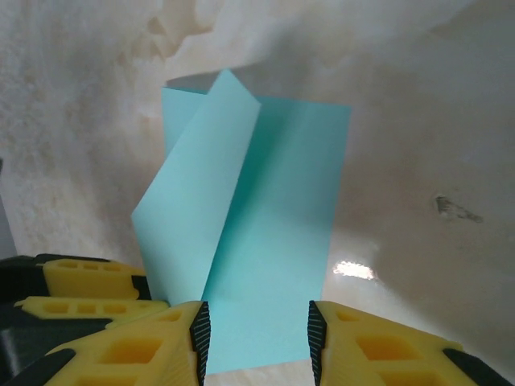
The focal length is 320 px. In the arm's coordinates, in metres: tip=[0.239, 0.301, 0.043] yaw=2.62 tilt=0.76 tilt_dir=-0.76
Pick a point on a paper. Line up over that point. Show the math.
Paper: at (267, 273)
Going straight down, the gripper lands at: (318, 273)
Gap right in the picture ~ -0.023 m
Gap up in the picture ~ -0.008 m
Picture right, in the arm's axes = (cos(yaw), sin(yaw)) = (cos(2.62), sin(2.62)) = (-0.867, 0.498)
Picture up, in the arm's axes = (-sin(yaw), cos(yaw)) = (-0.498, -0.867)
Move = gap right * picture right + gap up * picture up = -0.023 * (-0.867, 0.498) + (-0.008) * (-0.498, -0.867) = (0.024, -0.005) m
New position = tip + move = (0.239, 0.301) + (0.024, -0.005) = (0.263, 0.296) m
Distance to move = sqrt(0.024**2 + (-0.005)**2) = 0.025 m
Lined up to begin with (within 0.02 m)? 0.025 >= 0.02, so no
